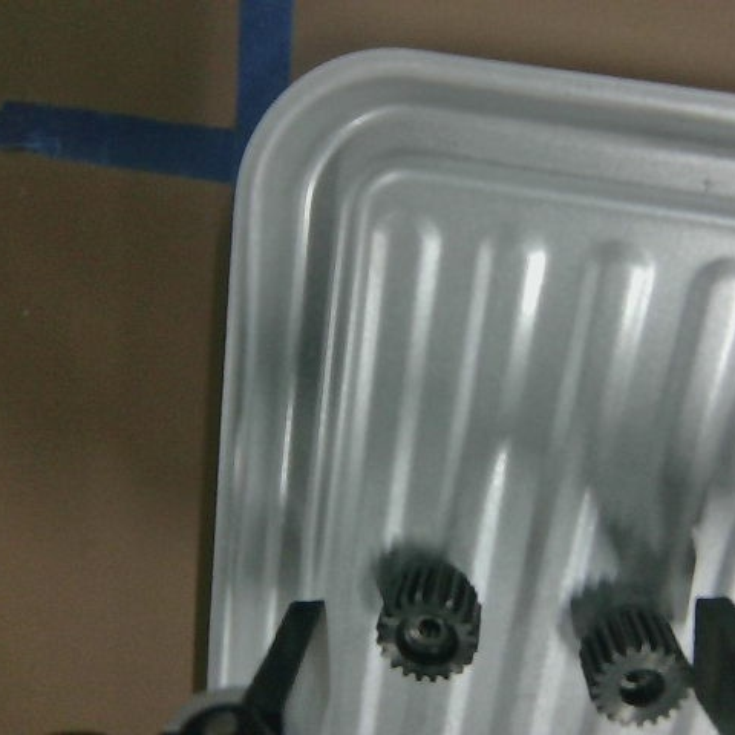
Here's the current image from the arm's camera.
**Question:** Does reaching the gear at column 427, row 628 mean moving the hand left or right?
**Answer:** left

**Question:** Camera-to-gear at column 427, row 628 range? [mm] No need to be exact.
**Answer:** 150

